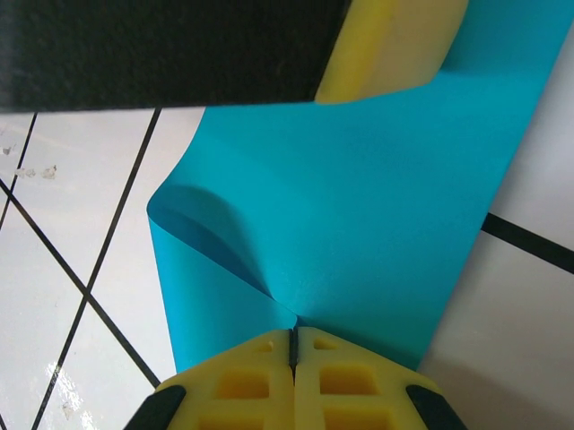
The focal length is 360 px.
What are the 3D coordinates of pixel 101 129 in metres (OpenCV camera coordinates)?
(-0.083, -0.040, 0.158)

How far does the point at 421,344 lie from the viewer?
8.0 cm

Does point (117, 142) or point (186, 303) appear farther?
point (117, 142)

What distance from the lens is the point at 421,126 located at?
0.265 feet

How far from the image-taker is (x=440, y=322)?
0.08 m

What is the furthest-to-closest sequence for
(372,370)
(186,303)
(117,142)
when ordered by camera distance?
1. (117,142)
2. (186,303)
3. (372,370)

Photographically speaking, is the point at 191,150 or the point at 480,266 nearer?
the point at 480,266

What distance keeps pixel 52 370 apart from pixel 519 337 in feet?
0.62

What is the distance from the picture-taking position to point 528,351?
70 millimetres

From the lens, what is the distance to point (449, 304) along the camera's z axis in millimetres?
79

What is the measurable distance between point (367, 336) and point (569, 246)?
0.05 metres

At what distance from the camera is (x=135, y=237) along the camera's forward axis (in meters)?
0.14

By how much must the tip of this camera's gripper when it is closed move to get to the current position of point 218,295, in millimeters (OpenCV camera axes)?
(-23, -11, 17)

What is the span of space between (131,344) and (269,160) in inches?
3.60

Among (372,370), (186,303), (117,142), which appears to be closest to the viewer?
(372,370)

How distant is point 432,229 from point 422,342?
0.084 feet

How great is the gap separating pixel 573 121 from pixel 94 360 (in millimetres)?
177

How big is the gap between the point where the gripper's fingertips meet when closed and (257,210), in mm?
40

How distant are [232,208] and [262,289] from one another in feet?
0.09

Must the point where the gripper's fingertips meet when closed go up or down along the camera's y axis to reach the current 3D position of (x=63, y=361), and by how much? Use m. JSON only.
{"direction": "down", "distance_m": 0.031}

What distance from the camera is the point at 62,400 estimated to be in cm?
15.9

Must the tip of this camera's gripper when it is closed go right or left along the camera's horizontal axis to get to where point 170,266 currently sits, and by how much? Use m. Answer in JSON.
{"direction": "left", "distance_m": 0.042}

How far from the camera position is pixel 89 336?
0.496 ft

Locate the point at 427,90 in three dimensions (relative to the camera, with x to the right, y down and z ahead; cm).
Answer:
(3.2, -2.9, 8.0)

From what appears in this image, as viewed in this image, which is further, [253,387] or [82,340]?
[82,340]

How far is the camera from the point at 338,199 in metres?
0.09

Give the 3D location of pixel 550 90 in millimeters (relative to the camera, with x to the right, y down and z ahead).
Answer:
(54, -26, 71)
